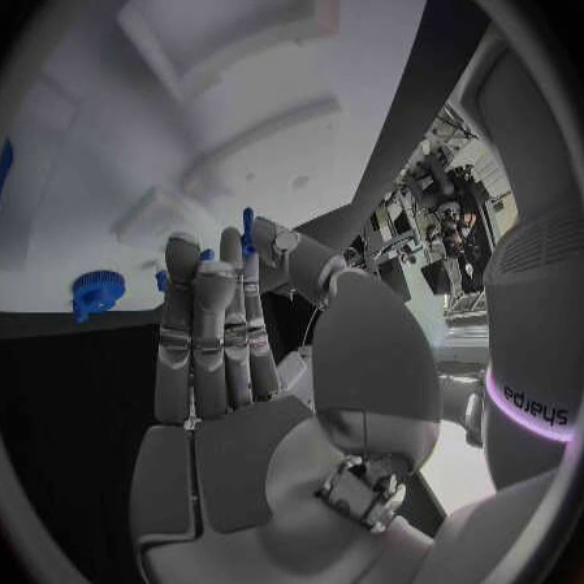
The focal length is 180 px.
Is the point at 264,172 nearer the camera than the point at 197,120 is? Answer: no
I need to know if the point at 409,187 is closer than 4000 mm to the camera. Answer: yes
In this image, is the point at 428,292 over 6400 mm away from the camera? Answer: no
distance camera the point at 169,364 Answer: approx. 69 mm
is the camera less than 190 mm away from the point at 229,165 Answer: yes
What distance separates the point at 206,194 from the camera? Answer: approx. 110 mm
